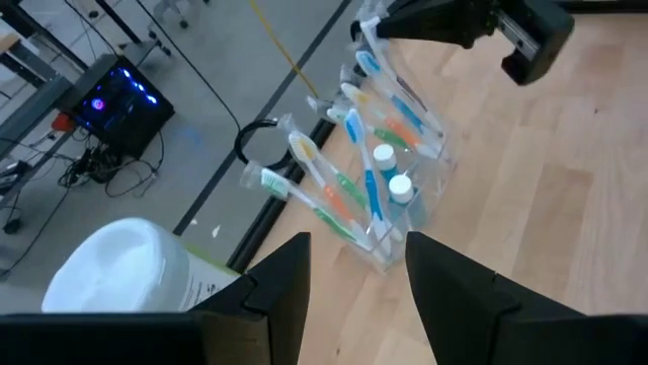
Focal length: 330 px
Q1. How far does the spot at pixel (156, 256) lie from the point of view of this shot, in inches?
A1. Somewhere near 9.1 in.

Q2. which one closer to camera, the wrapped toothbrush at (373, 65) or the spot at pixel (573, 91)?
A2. The wrapped toothbrush at (373, 65), by the look of it.

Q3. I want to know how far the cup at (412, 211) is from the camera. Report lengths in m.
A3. 0.369 m.

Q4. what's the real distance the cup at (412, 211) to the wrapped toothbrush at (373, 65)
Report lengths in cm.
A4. I'd say 16.4 cm.

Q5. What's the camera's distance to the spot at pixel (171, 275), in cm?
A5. The depth is 23.3 cm.

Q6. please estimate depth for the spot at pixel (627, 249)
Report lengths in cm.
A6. That's 31.6 cm.

